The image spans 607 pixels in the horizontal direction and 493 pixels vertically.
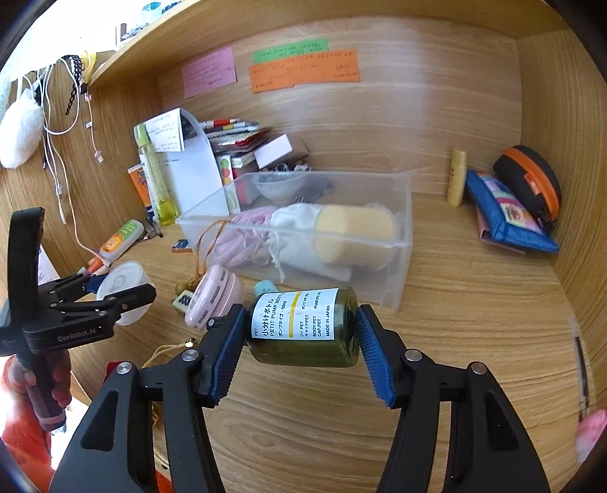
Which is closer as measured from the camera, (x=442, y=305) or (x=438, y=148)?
(x=442, y=305)

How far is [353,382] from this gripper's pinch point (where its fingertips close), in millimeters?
77

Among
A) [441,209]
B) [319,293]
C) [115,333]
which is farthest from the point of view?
[441,209]

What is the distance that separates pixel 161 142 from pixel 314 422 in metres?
0.447

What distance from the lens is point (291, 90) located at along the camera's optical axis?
36.0 cm

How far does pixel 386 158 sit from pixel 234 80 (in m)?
0.340

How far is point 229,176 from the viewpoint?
0.379m

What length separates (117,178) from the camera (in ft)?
1.214

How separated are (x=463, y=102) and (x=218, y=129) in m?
0.458

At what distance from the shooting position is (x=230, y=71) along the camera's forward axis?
357 millimetres

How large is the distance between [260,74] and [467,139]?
403 millimetres

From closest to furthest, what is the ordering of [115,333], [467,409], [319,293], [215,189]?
[467,409], [319,293], [115,333], [215,189]

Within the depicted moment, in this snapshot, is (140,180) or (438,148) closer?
(438,148)

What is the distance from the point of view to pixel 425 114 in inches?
12.22

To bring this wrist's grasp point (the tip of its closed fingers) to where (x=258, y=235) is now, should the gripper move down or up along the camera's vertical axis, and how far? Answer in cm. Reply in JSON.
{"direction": "up", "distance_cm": 5.1}

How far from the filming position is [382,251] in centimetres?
16.8

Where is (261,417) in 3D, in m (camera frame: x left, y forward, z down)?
(0.028, 0.137, 0.119)

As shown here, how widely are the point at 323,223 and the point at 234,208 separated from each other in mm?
196

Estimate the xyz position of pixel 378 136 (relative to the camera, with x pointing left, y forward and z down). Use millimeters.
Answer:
(-141, 366, -206)

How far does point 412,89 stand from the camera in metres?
0.292

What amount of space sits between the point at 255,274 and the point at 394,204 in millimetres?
204

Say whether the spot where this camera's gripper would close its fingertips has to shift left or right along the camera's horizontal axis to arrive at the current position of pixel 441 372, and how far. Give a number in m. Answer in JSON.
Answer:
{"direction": "right", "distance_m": 0.050}

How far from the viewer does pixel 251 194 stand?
1.287ft

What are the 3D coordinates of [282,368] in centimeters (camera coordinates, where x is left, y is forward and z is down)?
(1.3, 17.1, 9.3)

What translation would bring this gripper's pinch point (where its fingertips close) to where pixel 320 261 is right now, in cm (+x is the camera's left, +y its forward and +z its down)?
(-1.7, 7.5, -2.8)

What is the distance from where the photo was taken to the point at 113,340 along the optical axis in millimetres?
198

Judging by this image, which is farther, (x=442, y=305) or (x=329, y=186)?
(x=329, y=186)
